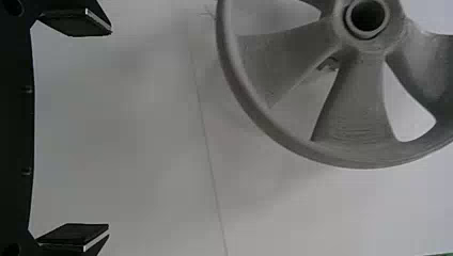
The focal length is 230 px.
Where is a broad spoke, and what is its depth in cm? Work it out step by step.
Location: (353, 125)
Opposite edges: (342, 63), (355, 146)
Span in pixels = sqrt((355 - 342)**2 + (146 - 63)**2) = 84 px
Real span ~ 8.4 cm
Distance from the camera = focal length * real span / span in pixels = 230 * 8.4 / 84 = 23.0 cm
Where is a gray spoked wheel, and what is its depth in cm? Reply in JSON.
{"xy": [363, 34], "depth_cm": 21.5}
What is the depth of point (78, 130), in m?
0.370
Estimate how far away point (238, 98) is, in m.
0.223
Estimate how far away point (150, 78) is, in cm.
35.9
